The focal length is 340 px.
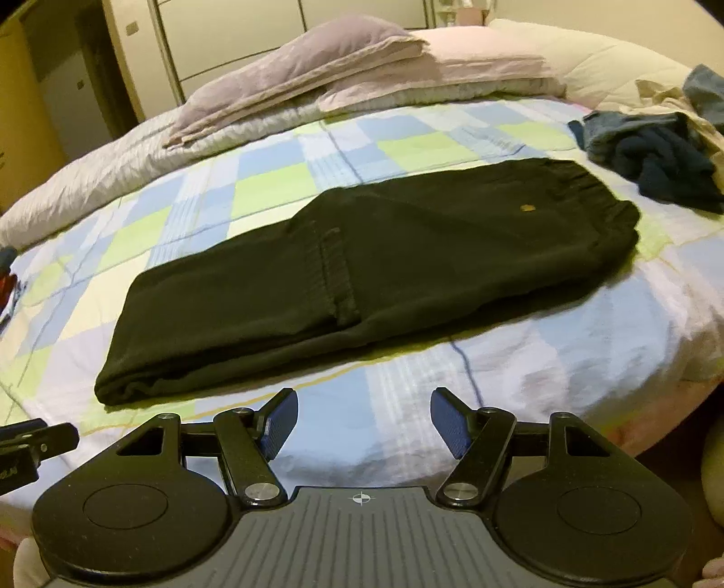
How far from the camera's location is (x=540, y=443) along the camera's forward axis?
79mm

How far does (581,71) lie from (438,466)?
1181 mm

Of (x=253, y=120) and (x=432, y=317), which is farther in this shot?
(x=253, y=120)

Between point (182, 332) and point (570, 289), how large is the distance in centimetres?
35.8

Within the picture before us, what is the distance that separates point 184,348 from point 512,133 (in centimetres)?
72.3

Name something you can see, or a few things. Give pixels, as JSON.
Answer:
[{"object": "bed", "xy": [452, 385]}]

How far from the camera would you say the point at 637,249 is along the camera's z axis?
0.969 ft

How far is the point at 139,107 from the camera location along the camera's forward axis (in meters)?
1.468

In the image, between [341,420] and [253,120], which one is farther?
[253,120]

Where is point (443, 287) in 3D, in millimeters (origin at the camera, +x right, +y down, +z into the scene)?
(66, -22, 267)

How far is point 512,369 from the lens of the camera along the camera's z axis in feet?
0.749

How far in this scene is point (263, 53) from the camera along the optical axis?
1.560 meters

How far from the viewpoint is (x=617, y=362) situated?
216 mm

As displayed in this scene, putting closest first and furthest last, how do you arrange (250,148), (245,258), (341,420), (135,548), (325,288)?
1. (135,548)
2. (341,420)
3. (325,288)
4. (245,258)
5. (250,148)

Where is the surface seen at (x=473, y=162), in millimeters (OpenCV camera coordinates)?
(190, -259, 514)

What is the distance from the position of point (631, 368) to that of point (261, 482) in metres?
0.285

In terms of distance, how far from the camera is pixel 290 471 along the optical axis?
0.202m

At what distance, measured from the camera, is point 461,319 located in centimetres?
26.7
